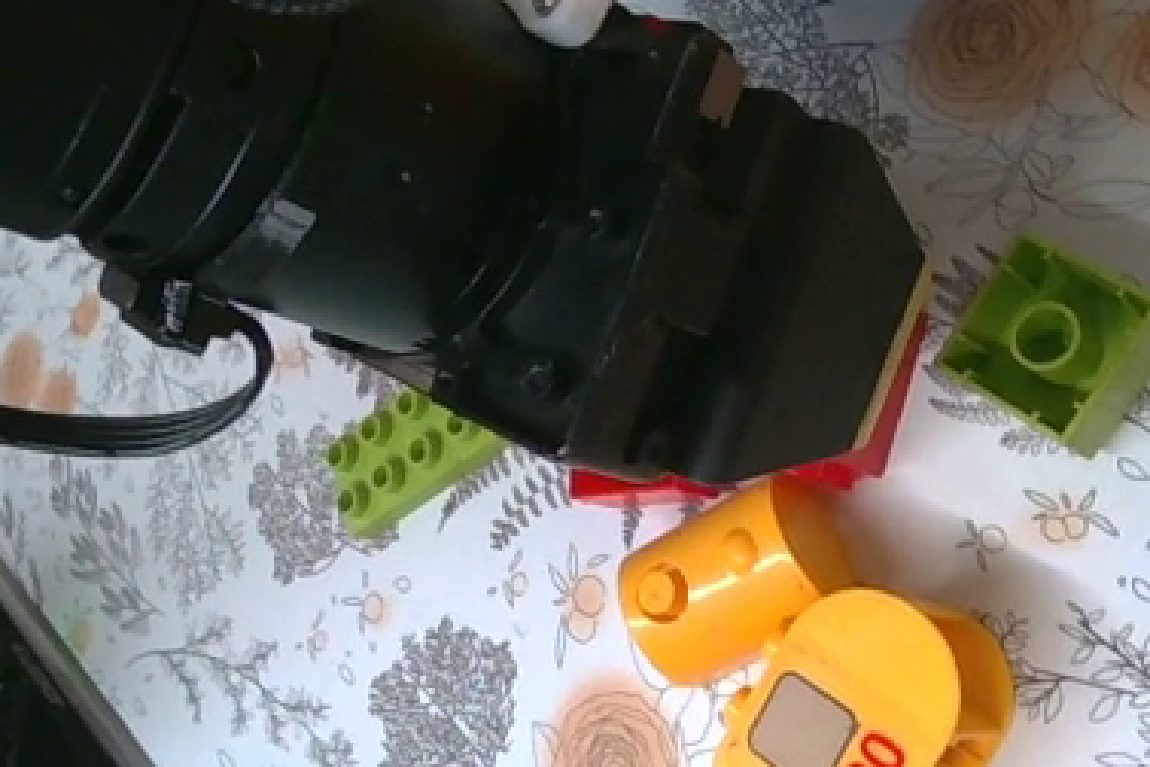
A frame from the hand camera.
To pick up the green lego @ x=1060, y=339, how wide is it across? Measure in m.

0.035 m.

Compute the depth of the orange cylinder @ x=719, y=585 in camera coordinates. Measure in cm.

25.4 cm.

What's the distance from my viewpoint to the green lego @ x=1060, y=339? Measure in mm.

229 mm.

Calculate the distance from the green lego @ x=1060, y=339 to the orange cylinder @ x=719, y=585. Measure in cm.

8.4 cm.

